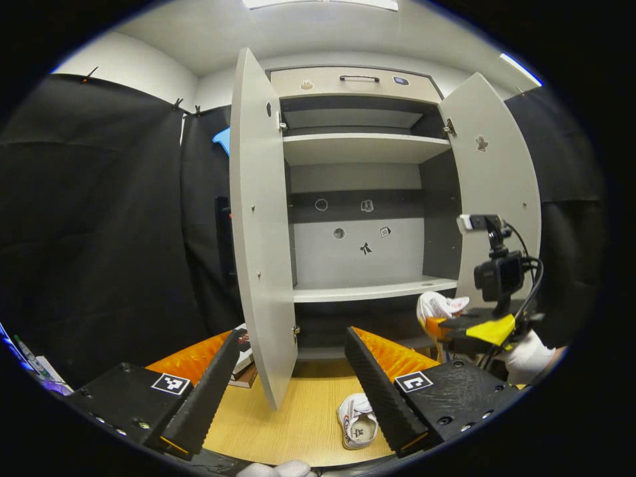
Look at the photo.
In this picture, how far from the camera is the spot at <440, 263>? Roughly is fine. I'd say 0.59 meters.
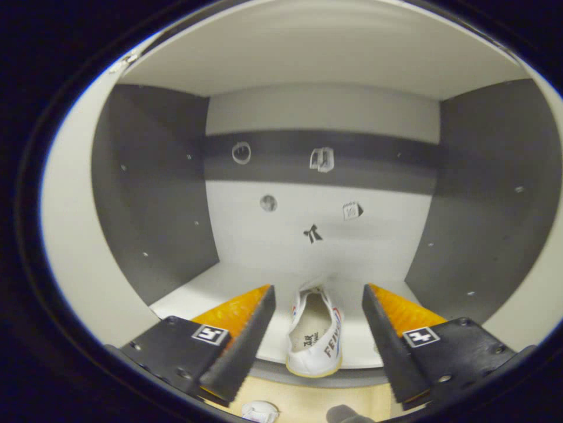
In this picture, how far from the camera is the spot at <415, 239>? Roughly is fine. I'd say 0.29 meters.
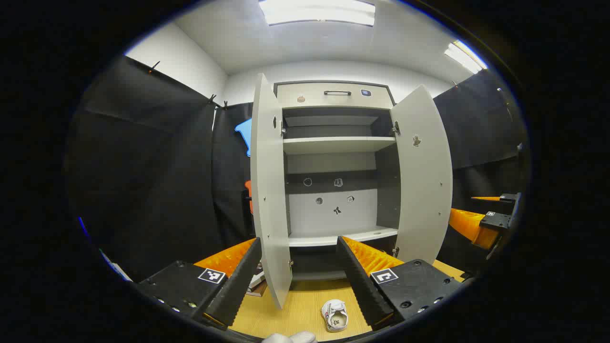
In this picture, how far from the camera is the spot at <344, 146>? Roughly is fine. I'd say 0.62 meters.
